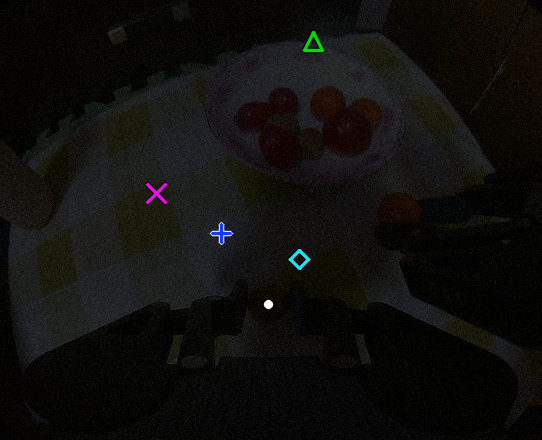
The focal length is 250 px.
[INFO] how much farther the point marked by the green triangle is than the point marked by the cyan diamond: 7.9cm.
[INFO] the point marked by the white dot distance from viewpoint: 14.2cm.
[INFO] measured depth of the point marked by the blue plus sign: 19.8cm.
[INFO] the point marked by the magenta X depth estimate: 20.7cm.
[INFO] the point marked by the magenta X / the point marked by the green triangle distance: 28.3cm.
